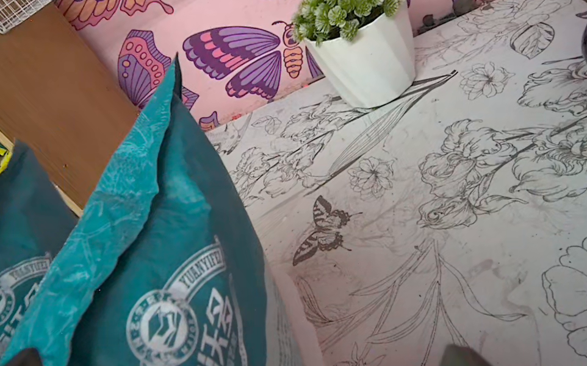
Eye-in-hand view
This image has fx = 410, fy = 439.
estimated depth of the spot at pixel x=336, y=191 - 20 inches
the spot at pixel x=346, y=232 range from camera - 18 inches
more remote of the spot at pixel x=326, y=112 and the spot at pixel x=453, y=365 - the spot at pixel x=326, y=112
